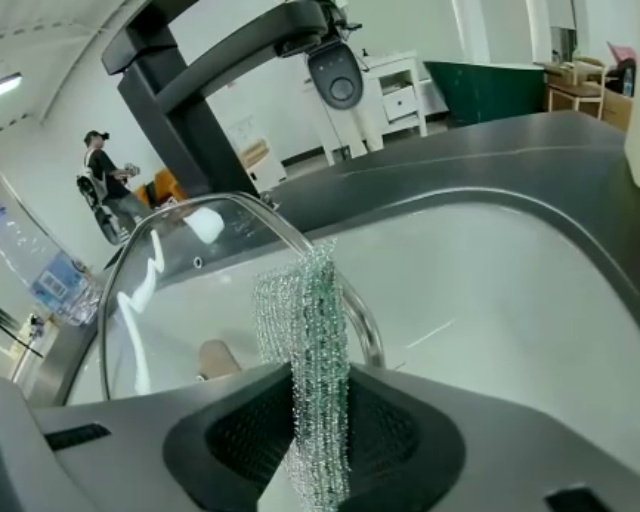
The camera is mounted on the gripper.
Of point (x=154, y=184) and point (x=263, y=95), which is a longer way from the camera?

point (x=154, y=184)

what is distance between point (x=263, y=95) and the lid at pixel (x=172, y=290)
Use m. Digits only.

2.46

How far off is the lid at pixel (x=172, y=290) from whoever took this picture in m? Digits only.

0.20

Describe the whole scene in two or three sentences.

A gripper holds a sparkly, silvery-green piece of mesh-like material above a white basin with a dark surround, with a glass lid with a metal rim close by. A black robotic arm or stand rises behind it. In the background, a person in a dark cap and T-shirt is in a bright room with white walls and some furniture.

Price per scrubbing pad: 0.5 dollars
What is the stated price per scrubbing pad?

0.5 dollars

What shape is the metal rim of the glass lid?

Rounded and curved

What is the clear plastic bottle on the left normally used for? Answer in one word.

Drinking

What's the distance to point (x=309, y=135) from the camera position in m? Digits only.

2.24

